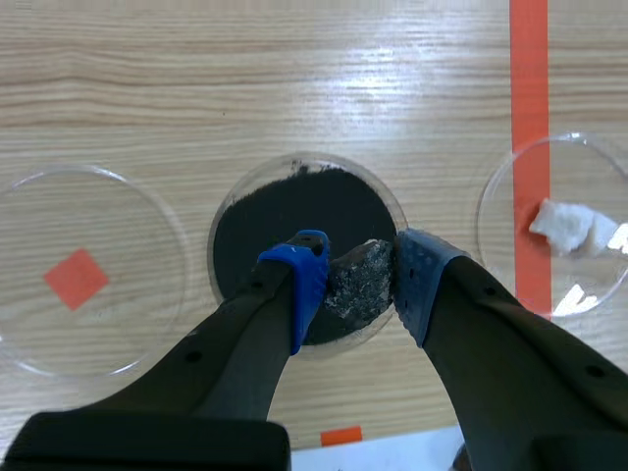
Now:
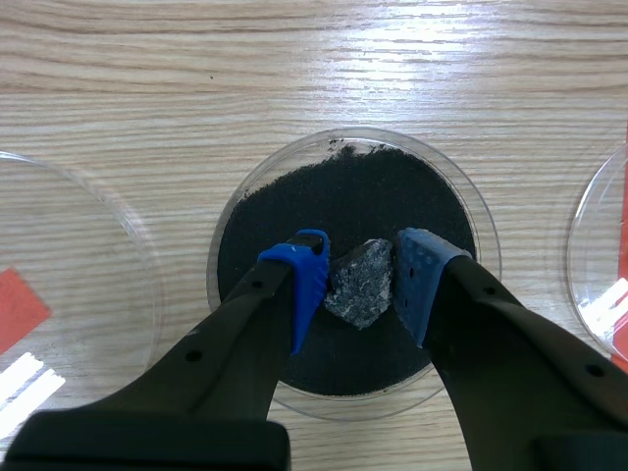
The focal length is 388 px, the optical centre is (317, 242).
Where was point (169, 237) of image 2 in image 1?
[194, 224]
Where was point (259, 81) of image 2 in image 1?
[256, 116]
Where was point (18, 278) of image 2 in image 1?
[87, 255]
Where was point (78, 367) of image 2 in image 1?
[126, 319]
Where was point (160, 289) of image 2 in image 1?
[187, 261]
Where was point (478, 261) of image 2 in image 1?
hidden
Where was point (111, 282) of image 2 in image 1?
[152, 256]
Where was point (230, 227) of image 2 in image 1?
[237, 216]
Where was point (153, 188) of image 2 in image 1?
[183, 190]
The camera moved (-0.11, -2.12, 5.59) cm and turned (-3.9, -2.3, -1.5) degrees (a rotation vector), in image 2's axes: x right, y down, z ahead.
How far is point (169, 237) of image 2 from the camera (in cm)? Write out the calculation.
In image 1: (194, 224)
Lens distortion: small
Corrected for the turn = (194, 224) rotated by (3.9, 2.3, 1.5) degrees = (211, 195)
Shift in x = 211 − 169 = 42 px
Pixels from centre = 211 − 317 = -106 px
Depth = (focal length × move right − pixels from centre × move ahead) ÷ shift = (388 × (-0.11) − (-106) × 5.59) ÷ 42 = (-42.68 − (-592.54)) ÷ 42 = 549.86 ÷ 42 = 13.1 cm
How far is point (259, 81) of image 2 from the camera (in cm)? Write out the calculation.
In image 1: (256, 116)
Lens distortion: small
Corrected for the turn = (256, 116) rotated by (3.9, 2.3, 1.5) degrees = (274, 85)
Shift in x = 274 − 259 = 15 px
Pixels from centre = 274 − 317 = -43 px
Depth = (focal length × move right − pixels from centre × move ahead) ÷ shift = (388 × (-0.11) − (-43) × 5.59) ÷ 15 = (-42.68 − (-240.37)) ÷ 15 = 197.69 ÷ 15 = 13.2 cm
